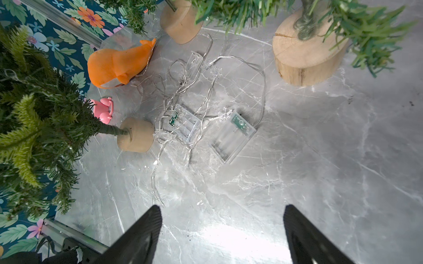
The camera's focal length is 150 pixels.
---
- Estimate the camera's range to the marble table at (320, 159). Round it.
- 20 cm
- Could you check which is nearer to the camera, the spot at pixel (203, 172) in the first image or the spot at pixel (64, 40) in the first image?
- the spot at pixel (203, 172) in the first image
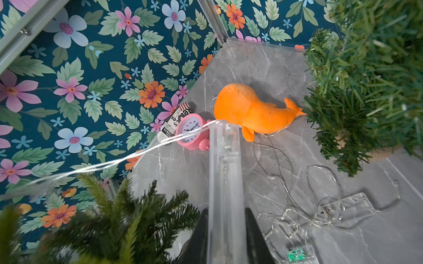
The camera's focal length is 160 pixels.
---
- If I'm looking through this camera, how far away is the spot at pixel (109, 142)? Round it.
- 60 cm
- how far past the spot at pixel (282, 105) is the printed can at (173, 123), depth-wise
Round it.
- 14 cm
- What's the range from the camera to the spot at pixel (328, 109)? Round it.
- 18 cm
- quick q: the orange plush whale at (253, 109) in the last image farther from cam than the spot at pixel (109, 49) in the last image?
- no
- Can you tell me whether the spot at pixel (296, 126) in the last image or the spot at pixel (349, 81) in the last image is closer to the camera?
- the spot at pixel (349, 81) in the last image
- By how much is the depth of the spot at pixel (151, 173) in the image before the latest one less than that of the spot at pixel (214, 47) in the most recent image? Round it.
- 34 cm
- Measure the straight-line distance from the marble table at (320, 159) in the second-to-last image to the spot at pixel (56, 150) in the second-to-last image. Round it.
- 36 cm
